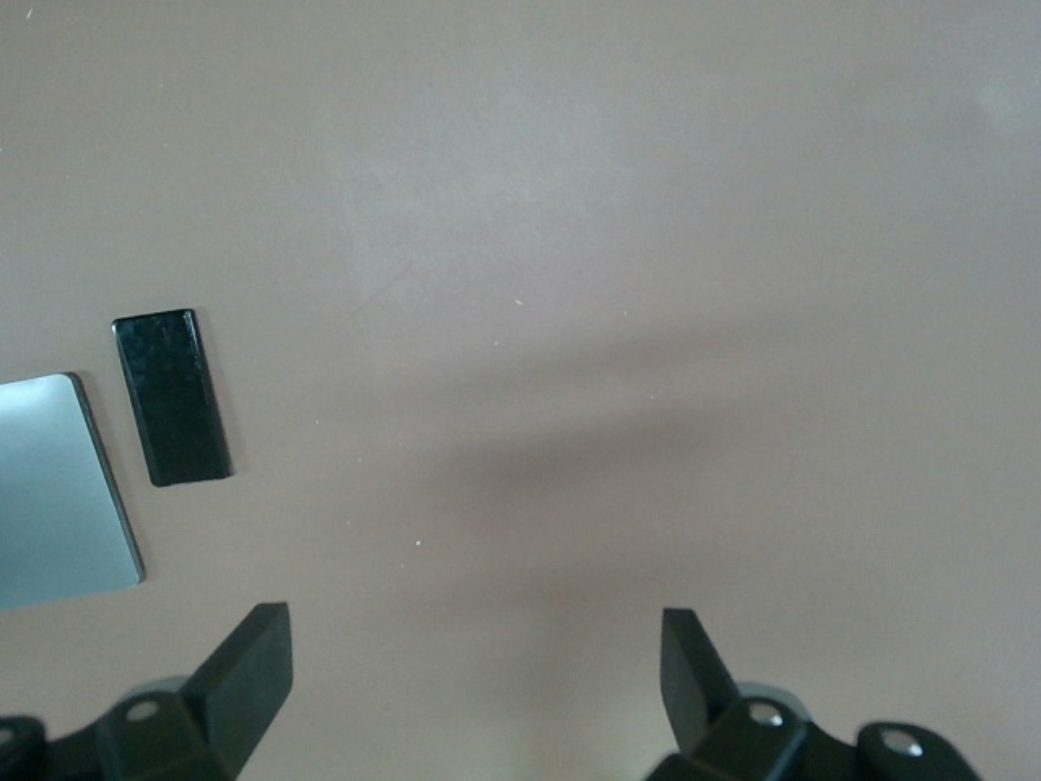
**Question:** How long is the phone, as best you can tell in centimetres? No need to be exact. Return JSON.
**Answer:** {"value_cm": 16}

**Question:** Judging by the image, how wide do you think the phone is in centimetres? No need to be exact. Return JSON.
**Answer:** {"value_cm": 8}

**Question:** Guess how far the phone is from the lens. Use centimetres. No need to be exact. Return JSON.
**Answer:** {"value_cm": 57}

